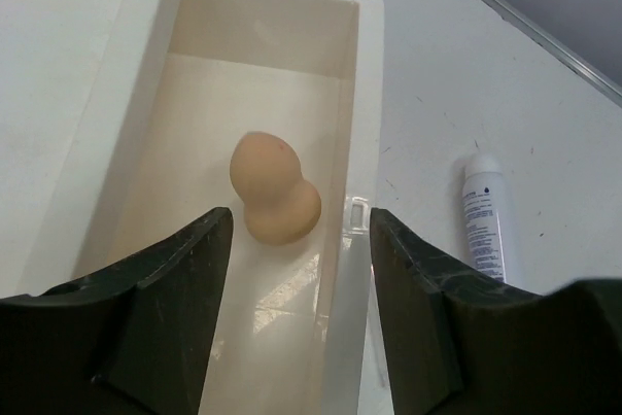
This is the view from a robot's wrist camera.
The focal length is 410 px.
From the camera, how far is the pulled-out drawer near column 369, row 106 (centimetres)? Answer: 18 cm
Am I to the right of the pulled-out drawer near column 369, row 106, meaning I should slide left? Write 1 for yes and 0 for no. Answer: 0
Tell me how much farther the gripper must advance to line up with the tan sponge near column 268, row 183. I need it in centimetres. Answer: 3 cm
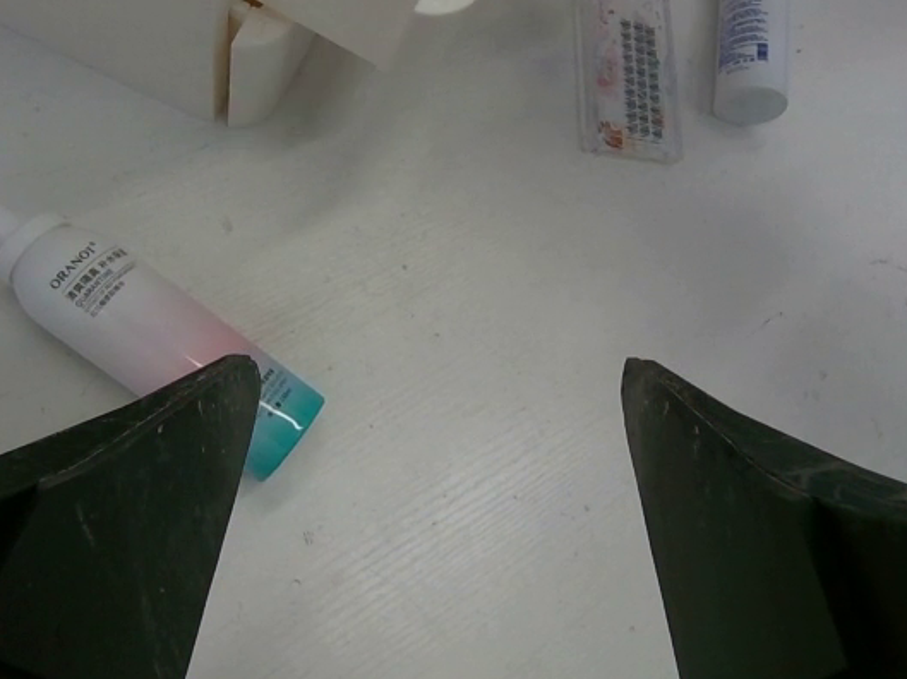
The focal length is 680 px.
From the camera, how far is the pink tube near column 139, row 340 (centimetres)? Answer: 26 cm
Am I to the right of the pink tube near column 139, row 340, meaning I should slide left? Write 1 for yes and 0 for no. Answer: 1
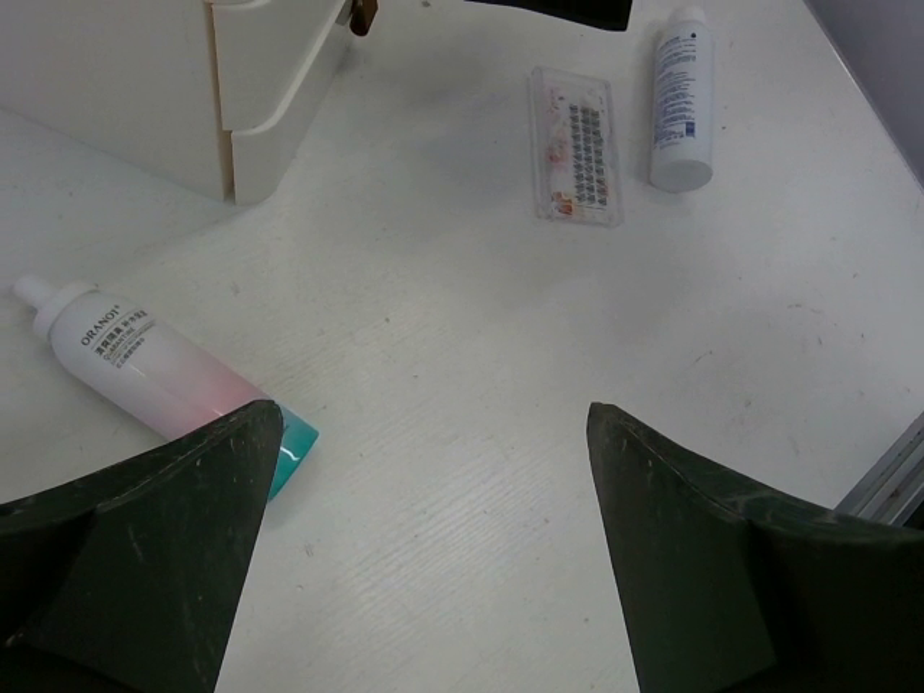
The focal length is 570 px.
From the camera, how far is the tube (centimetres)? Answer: 26 cm
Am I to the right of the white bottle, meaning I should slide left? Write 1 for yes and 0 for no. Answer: 0
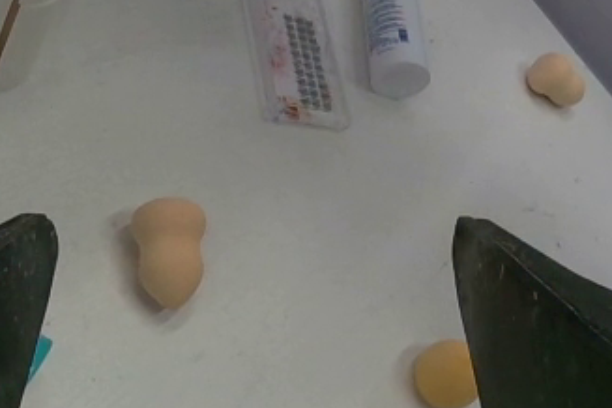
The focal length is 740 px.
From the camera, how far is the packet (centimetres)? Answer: 53 cm
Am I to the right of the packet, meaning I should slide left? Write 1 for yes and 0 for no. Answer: 0
